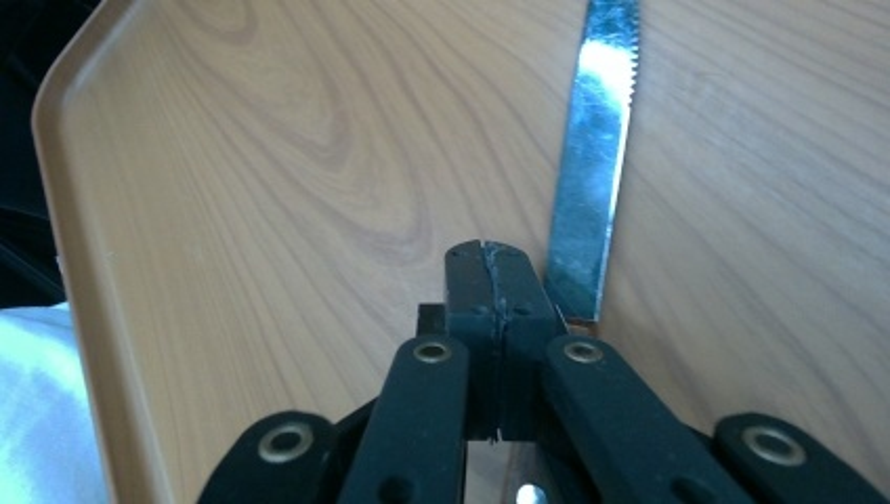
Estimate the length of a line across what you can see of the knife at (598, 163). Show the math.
True size ≈ 1.5 cm
Endpoints: (560, 158), (621, 167)
Size in the image = sqrt((621 - 560)^2 + (167 - 158)^2) = 62 px
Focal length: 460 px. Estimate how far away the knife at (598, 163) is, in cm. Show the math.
Depth = focal length * true size / size in the image = 460 * 1.5 / 62 = 11.1 cm
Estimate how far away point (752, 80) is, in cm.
10.4
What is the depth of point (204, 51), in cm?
20.8
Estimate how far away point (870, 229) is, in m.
0.087
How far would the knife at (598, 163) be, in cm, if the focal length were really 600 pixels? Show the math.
Depth = focal length * true size / size in the image = 600 * 1.5 / 62 = 14.5 cm
